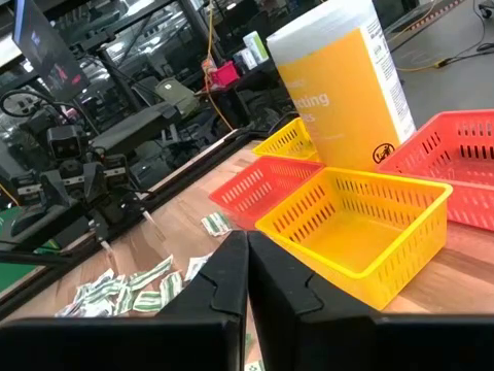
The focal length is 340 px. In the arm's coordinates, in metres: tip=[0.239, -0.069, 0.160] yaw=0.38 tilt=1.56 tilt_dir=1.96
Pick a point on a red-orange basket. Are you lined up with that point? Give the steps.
Red-orange basket: pixel (473, 148)
Going straight down, the gripper lands: below the image
Offset right in the image ≈ 0.200 m
Offset up in the image ≈ 0.234 m
Image right, in the arm's axes = (cos(yaw), sin(yaw)) = (cos(0.38), sin(0.38)) = (0.929, 0.371)
Image up, in the arm's axes = (-sin(yaw), cos(yaw)) = (-0.371, 0.929)
Move = offset right × image right + offset up × image up = 0.200 × (0.929, 0.371) + 0.234 × (-0.371, 0.929) = (0.099, 0.292) m
New position = tip + move = (0.239, -0.069) + (0.099, 0.292) = (0.338, 0.223) m
Distance to move = √(0.099² + 0.292²) = 0.308 m
Lined up (within 0.02 m)? 0.308 ≥ 0.02, so no
